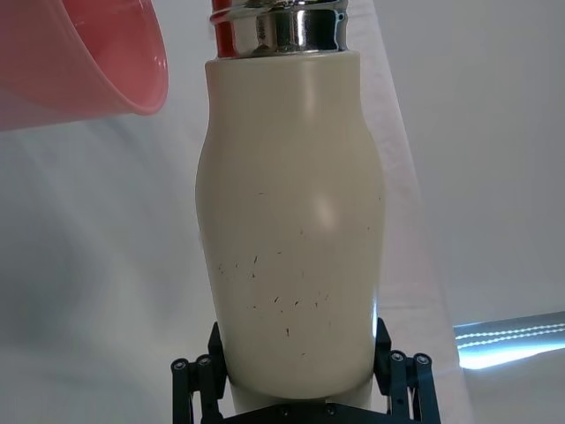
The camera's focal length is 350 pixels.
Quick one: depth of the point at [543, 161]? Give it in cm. 68.7
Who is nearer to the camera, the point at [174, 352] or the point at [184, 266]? point at [174, 352]
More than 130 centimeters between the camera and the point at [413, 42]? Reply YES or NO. NO.
